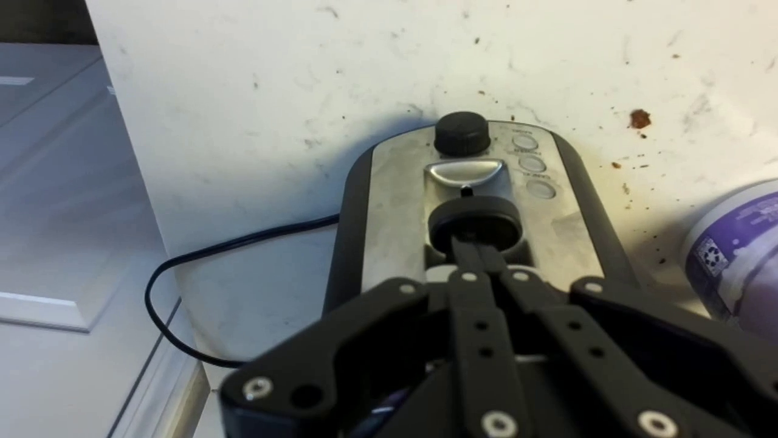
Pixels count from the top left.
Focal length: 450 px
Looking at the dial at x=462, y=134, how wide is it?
1.0 inches

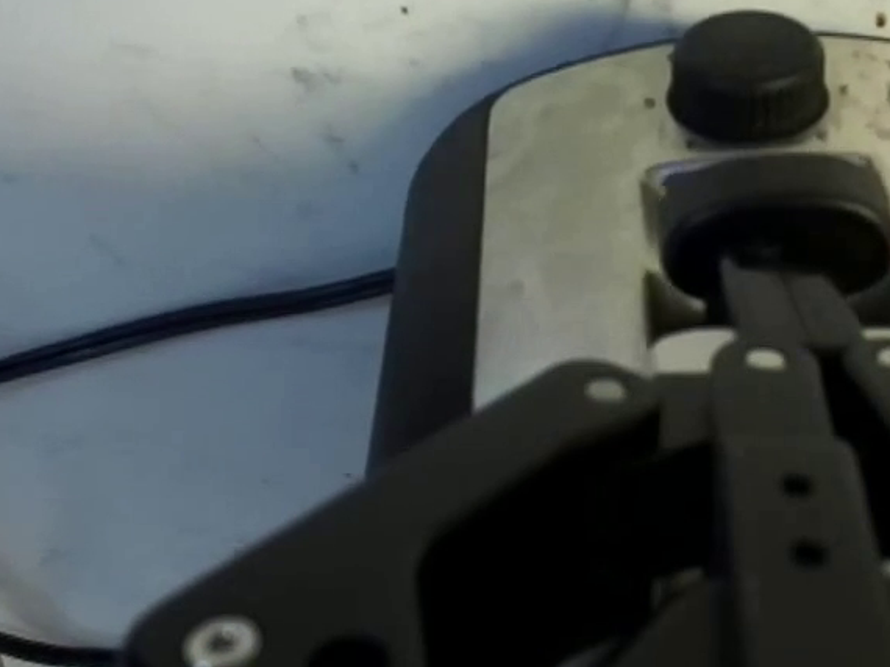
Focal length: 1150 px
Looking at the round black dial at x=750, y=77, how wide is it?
1.0 inches

